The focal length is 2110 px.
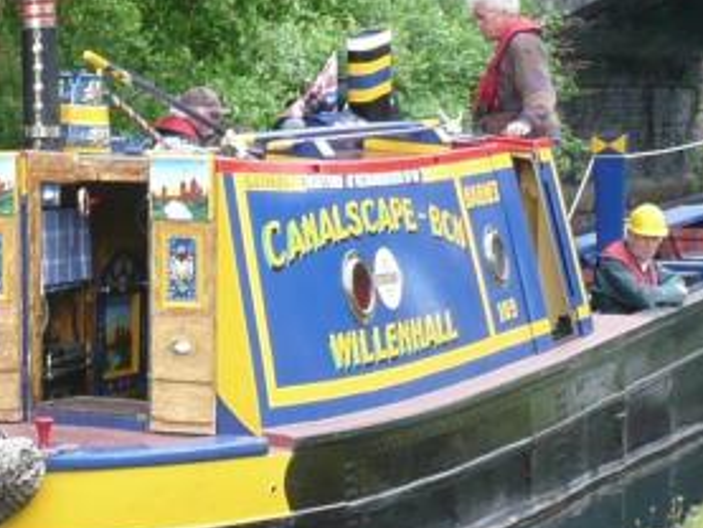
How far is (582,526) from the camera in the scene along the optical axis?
9963 mm

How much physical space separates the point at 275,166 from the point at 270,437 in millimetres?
1079

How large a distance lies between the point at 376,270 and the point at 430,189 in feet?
2.16

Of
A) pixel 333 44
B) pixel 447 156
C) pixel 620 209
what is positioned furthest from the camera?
pixel 333 44

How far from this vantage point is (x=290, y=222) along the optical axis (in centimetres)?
827

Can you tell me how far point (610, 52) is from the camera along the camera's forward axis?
2487 cm

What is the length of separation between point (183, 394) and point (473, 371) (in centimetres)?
195

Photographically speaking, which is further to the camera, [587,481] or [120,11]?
[120,11]

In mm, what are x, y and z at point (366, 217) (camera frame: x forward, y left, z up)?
(8753, -62, 194)

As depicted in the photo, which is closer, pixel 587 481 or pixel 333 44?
pixel 587 481

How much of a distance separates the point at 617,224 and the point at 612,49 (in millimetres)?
12808

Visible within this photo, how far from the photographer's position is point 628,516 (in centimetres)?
1021

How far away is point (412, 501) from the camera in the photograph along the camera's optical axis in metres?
8.62

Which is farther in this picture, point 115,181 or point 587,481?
point 587,481

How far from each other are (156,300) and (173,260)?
0.59 ft

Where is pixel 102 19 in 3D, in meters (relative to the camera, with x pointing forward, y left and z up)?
(12.34, 1.46, 1.44)

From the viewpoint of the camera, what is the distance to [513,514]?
9548mm

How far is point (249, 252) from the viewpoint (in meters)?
8.01

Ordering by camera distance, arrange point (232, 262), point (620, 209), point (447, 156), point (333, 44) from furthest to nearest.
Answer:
point (333, 44) → point (620, 209) → point (447, 156) → point (232, 262)

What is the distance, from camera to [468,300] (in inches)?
376

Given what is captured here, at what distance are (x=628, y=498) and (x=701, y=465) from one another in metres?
1.04

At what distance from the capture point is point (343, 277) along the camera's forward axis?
854cm

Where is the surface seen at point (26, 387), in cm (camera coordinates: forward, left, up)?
(828, 128, -49)
